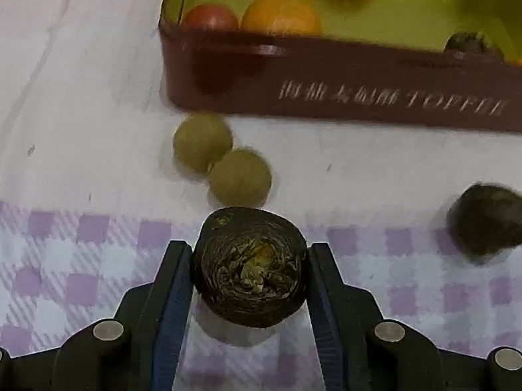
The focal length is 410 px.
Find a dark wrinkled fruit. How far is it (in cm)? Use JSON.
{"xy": [250, 253], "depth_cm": 10.9}
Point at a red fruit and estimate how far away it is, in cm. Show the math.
Pixel: (224, 16)
Endpoints: (184, 16), (237, 17)
Size in pixels = √((237 − 184)² + (17 − 16)²) = 53 px
Real size ≈ 2.6 cm
Distance from the camera = focal length × real size / size in pixels = 410 × 2.6 / 53 = 20.1 cm
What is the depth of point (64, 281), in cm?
14.5
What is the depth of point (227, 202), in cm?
15.8
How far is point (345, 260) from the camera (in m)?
0.159
